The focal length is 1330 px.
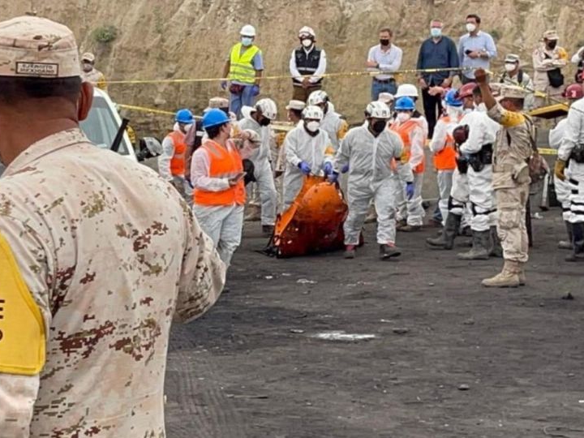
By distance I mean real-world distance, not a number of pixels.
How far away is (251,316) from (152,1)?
20.1m

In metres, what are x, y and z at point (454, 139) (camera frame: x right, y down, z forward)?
(1.92, -0.95, 15.84)

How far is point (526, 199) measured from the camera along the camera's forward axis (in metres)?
13.6

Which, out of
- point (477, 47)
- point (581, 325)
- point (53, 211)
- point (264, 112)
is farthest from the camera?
point (477, 47)

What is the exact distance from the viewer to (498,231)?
1356 cm

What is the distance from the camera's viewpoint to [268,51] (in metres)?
29.3

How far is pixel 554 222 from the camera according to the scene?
18686mm

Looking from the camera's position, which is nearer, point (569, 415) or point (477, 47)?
point (569, 415)

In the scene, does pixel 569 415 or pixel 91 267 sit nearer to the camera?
pixel 91 267

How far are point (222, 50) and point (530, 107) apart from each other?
32.0ft

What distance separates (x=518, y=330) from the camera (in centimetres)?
1110

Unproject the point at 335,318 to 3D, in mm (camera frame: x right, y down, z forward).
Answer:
(384, 879, 11809)

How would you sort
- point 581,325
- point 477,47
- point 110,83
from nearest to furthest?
1. point 581,325
2. point 477,47
3. point 110,83

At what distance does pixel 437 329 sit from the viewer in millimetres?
11141

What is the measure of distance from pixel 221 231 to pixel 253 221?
20.7 ft

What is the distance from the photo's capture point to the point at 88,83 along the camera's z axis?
3.13 meters

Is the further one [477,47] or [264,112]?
[477,47]

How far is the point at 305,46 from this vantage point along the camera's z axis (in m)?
22.6

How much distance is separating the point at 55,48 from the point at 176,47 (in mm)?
27582

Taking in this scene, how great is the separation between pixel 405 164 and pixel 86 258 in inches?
598

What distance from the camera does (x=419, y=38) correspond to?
1126 inches

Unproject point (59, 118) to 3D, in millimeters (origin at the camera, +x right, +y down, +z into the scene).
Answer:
(-516, -223, 2953)

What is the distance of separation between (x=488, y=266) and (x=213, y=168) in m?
3.53
